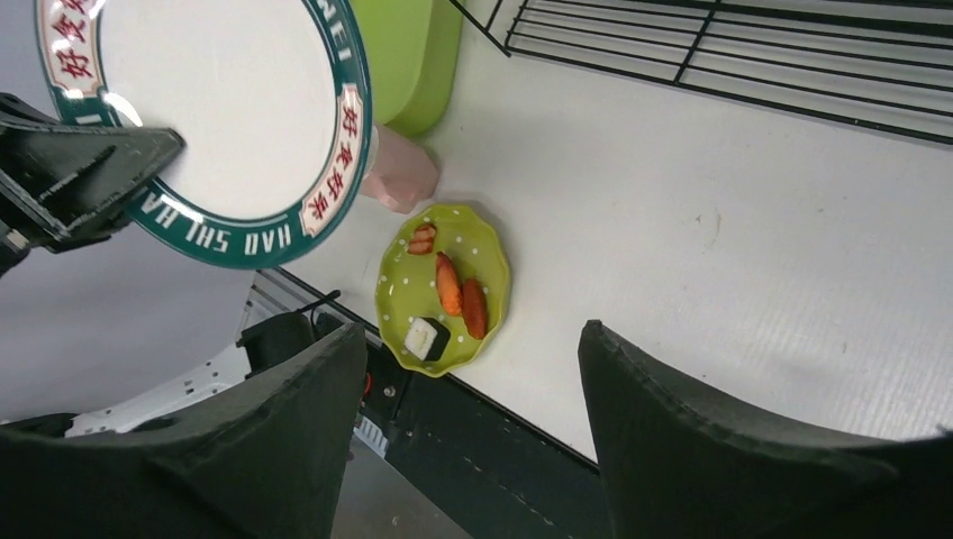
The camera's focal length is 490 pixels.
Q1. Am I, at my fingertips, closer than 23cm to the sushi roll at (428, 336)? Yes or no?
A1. No

